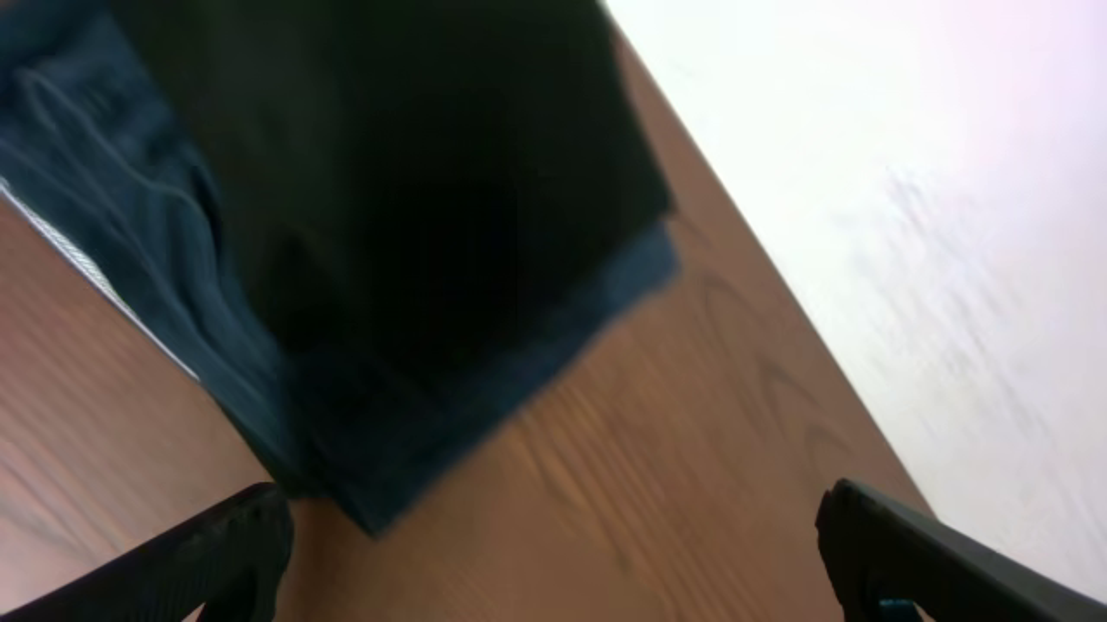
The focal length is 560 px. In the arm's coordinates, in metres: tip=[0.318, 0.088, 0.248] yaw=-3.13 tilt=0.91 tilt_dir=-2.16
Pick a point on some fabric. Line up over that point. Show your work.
Fabric: pixel (358, 420)
Going straight down, the gripper lands at: (266, 468)
Offset right in the picture ~ 0.021 m
Offset up in the picture ~ 0.023 m
Picture right, in the arm's axes = (cos(yaw), sin(yaw)) = (cos(-3.13), sin(-3.13)) = (-1.000, -0.012)
Picture up, in the arm's axes = (-sin(yaw), cos(yaw)) = (0.012, -1.000)
Move = offset right * picture right + offset up * picture up = 0.021 * (-1.000, -0.012) + 0.023 * (0.012, -1.000) = (-0.021, -0.023) m
Goal = tip + move = (0.318, 0.088) + (-0.021, -0.023) = (0.297, 0.065) m
Distance to move = sqrt((-0.021)**2 + (-0.023)**2) = 0.031 m
Lined up before moving (within 0.02 m)? 0.031 >= 0.02, so no
